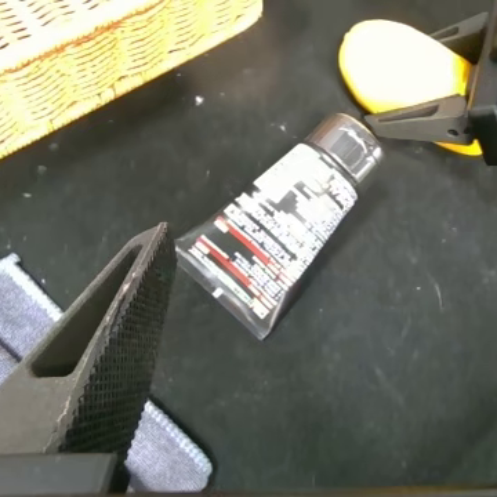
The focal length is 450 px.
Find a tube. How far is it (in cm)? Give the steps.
Position in the image: (246, 254)
Edge pixels: (213, 297), (368, 129)
Size in pixels = sqrt((368 - 213)^2 + (297 - 129)^2) = 229 px
Physical size ≈ 13.2 cm
Depth = focal length * physical size / size in pixels = 450 * 13.2 / 229 = 25.9 cm
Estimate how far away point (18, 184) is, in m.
0.250
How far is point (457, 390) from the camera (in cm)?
27.2
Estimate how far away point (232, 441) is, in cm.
23.6
